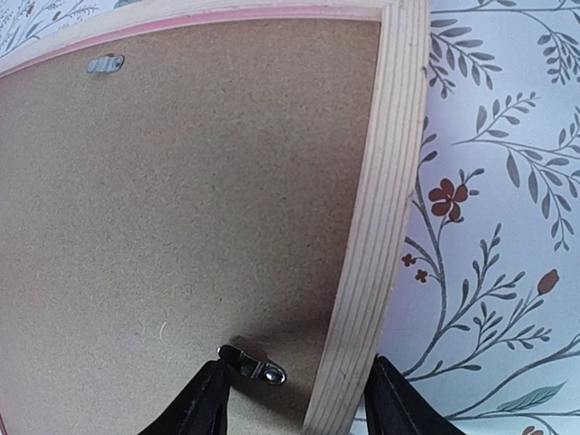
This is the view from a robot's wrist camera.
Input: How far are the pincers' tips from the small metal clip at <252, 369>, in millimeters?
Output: 17 millimeters from the fingertips.
